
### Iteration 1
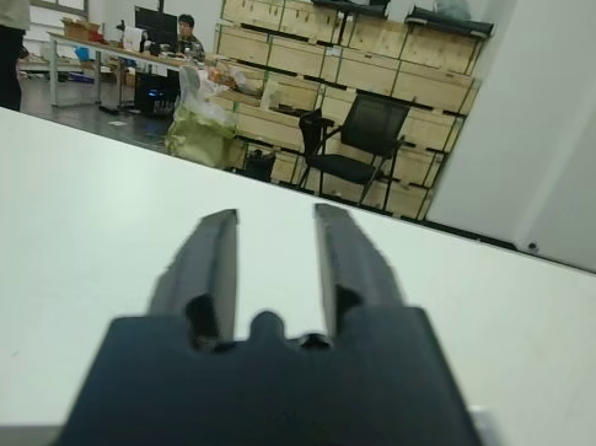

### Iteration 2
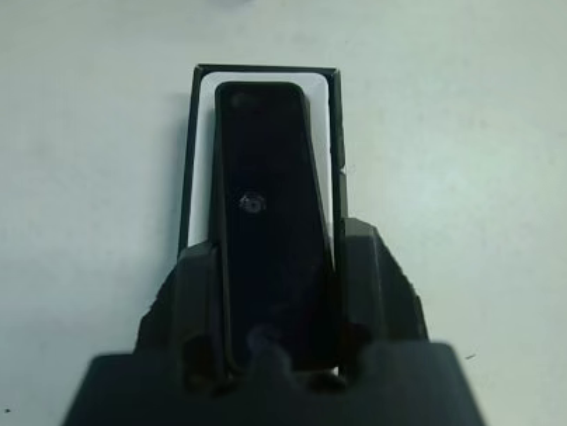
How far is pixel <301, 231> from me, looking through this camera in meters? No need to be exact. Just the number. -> 0.1
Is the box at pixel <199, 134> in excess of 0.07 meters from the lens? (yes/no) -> Yes.
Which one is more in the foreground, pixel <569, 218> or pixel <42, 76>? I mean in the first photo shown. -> pixel <569, 218>
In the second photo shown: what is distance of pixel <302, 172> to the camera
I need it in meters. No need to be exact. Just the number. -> 0.1
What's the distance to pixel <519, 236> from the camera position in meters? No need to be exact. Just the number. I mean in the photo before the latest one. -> 2.8
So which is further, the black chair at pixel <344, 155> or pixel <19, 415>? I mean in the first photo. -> black chair at pixel <344, 155>
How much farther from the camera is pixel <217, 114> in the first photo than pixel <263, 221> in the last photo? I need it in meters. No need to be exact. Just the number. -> 2.7
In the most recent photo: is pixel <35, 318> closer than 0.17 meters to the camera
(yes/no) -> Yes.
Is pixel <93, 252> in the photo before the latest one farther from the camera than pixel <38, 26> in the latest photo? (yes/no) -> Yes.
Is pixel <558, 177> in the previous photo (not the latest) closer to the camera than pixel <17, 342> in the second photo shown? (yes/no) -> No.
